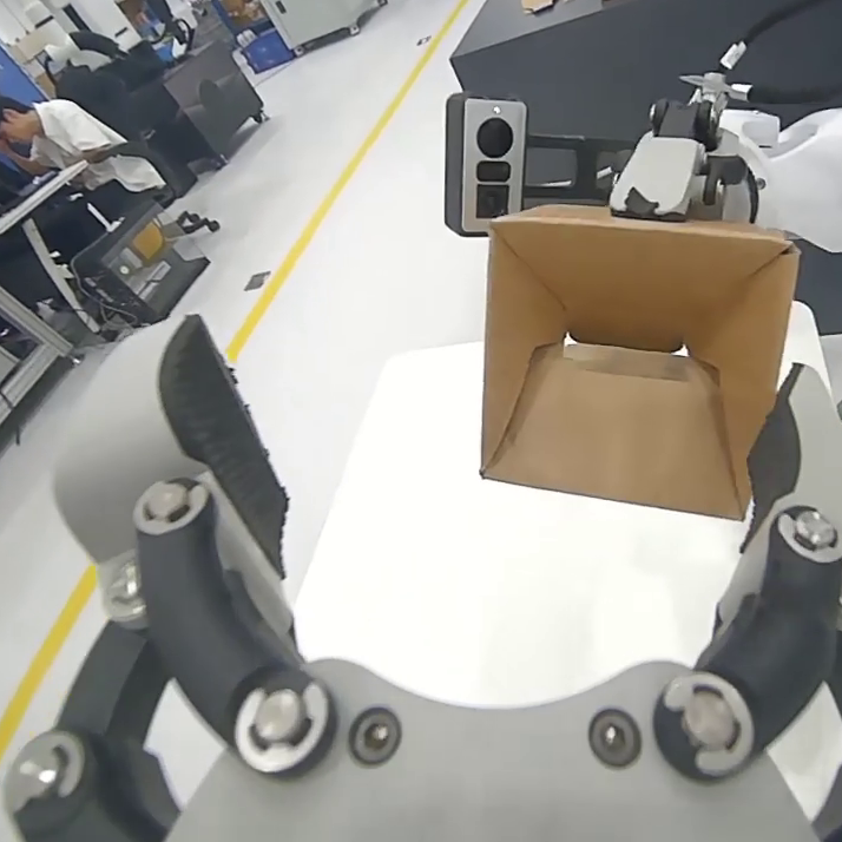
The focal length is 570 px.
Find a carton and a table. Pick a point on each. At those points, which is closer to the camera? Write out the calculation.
Carton: at (631, 375), depth ~ 17.8 cm
Table: at (381, 469), depth ~ 73.7 cm
Comparison: 17.8 < 73.7
Closer: carton
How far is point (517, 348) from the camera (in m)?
0.171
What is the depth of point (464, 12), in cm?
427.5
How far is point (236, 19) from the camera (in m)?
5.231
